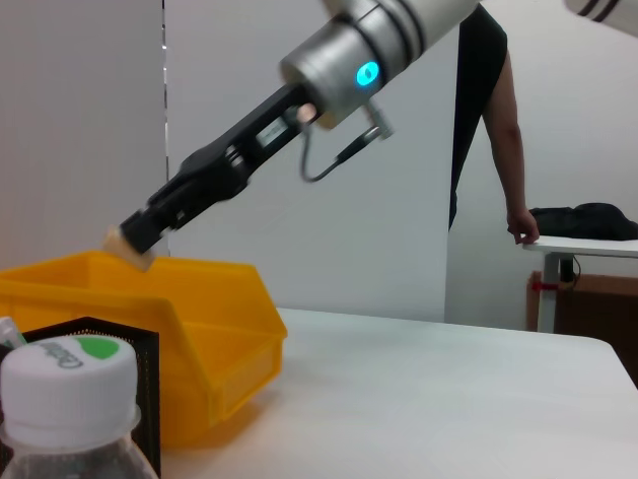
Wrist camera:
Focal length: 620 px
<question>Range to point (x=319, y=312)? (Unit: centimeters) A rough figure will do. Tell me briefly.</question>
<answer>Seen from the camera, point (x=319, y=312) lies at a depth of 88 cm.</answer>
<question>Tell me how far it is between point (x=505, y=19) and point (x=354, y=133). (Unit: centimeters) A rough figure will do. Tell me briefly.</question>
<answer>Point (x=505, y=19) and point (x=354, y=133) sit about 193 cm from each other.</answer>
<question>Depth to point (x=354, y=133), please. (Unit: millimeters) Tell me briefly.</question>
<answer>The range from the camera to point (x=354, y=133) is 835 mm.</answer>
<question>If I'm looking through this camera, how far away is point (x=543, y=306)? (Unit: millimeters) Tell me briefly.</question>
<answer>Measured from the camera, point (x=543, y=306) is 2282 mm away.</answer>
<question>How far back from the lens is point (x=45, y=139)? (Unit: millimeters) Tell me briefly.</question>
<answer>From the viewpoint of this photo, point (x=45, y=139) is 641 mm away.</answer>
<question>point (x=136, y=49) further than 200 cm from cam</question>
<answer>nope</answer>
